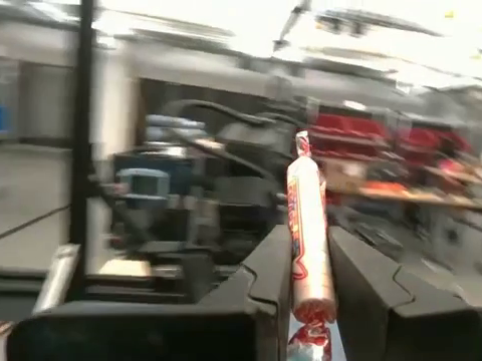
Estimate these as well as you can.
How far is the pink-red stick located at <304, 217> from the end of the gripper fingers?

0.009 meters

